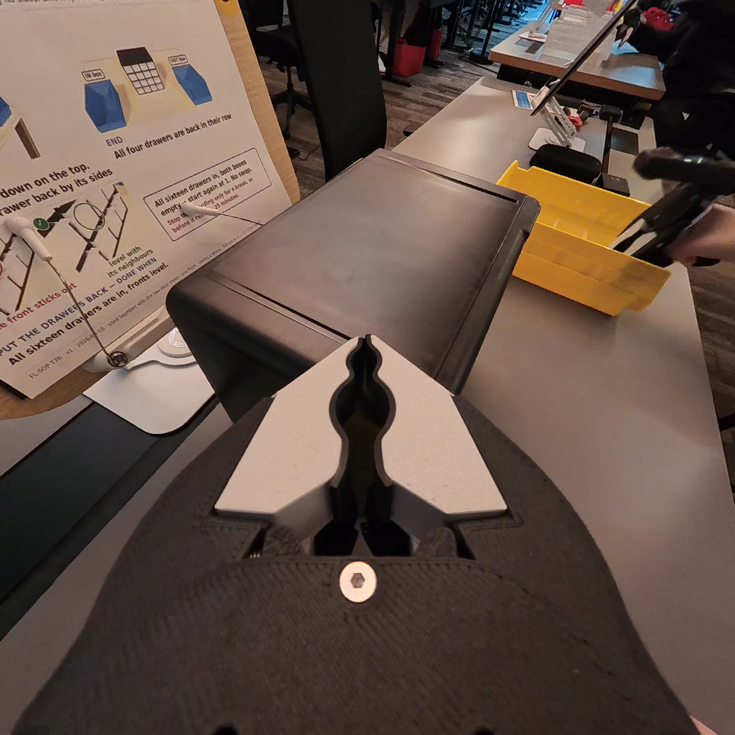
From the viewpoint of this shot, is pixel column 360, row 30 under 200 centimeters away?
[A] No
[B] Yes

[B]

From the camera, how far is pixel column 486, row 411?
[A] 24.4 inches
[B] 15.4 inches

[B]

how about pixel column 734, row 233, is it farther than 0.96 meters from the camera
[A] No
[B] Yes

[A]

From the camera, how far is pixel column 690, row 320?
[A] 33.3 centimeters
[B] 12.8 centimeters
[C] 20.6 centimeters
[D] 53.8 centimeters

[D]

